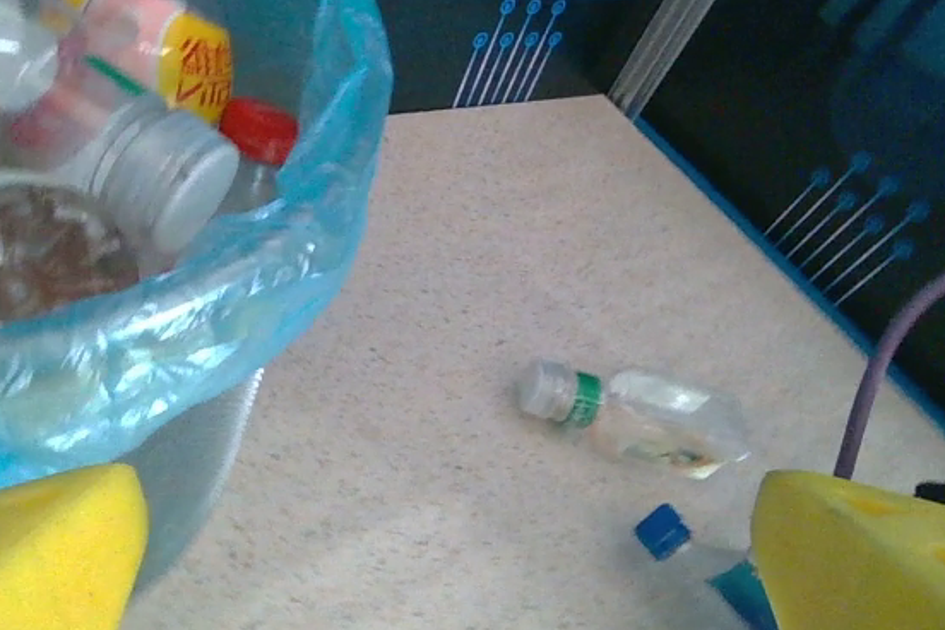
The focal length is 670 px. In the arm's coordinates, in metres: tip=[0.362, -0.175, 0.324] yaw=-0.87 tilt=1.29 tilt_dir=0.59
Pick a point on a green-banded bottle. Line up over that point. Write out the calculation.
Green-banded bottle: at (634, 416)
Going straight down, the gripper lands: below the image
Offset right in the image ≈ 0.234 m
Offset up in the image ≈ 0.216 m
Image right, in the arm's axes = (cos(yaw), sin(yaw)) = (cos(-0.87), sin(-0.87)) = (0.645, -0.764)
Image up, in the arm's axes = (-sin(yaw), cos(yaw)) = (0.764, 0.645)
Move = offset right × image right + offset up × image up = 0.234 × (0.645, -0.764) + 0.216 × (0.764, 0.645) = (0.316, -0.039) m
New position = tip + move = (0.362, -0.175) + (0.316, -0.039) = (0.678, -0.214) m
Distance to move = √(0.316² + (-0.039)²) = 0.318 m
Lined up to begin with (within 0.02 m)? 0.318 ≥ 0.02, so no
